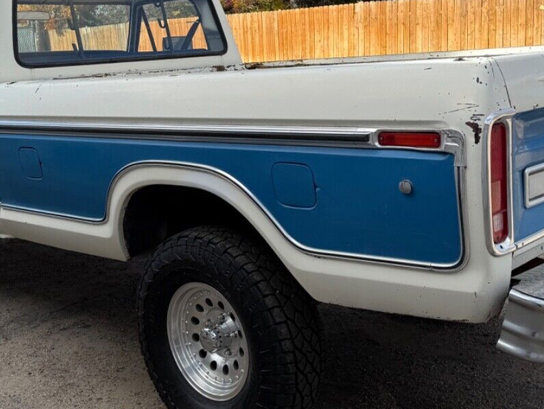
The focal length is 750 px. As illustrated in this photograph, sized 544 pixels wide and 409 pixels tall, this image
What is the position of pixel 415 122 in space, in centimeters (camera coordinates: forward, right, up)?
(223, 42, 24)

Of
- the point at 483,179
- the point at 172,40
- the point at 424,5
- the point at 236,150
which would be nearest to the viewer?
the point at 483,179

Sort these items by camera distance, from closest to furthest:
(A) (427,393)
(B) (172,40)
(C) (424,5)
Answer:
(A) (427,393)
(B) (172,40)
(C) (424,5)

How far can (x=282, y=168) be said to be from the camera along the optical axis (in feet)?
8.42

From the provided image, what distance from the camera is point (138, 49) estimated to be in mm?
4431

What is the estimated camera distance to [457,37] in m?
14.6

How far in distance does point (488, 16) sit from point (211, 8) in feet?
33.7

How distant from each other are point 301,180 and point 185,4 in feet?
8.56

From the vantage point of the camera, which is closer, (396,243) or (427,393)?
(396,243)

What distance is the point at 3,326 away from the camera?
4.45 meters

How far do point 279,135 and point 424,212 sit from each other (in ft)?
1.86

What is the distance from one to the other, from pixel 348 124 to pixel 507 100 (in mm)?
470

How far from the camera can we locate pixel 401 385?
11.8 ft

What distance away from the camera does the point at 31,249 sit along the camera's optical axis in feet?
19.9

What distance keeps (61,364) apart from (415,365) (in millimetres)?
1783

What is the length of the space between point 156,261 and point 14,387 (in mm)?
1178

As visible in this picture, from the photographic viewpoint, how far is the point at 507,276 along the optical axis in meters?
2.32

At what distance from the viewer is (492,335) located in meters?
4.14

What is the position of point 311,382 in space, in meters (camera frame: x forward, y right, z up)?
(2.80, 0.14, -0.64)

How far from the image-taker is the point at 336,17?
17056 millimetres

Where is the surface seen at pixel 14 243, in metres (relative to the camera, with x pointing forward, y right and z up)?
(6.33, -2.20, -0.33)

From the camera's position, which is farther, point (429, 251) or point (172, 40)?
point (172, 40)
